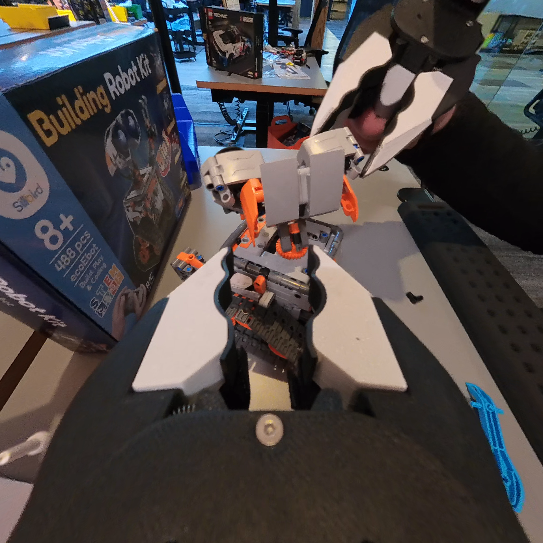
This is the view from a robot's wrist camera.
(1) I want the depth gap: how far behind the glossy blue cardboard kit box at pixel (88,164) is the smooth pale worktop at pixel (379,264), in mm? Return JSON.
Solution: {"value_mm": 169}
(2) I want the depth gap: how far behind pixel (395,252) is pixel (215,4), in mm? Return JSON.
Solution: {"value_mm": 3815}
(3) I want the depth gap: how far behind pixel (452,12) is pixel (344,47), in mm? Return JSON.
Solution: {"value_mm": 1650}
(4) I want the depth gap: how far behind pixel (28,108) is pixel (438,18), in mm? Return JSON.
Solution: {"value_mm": 45}
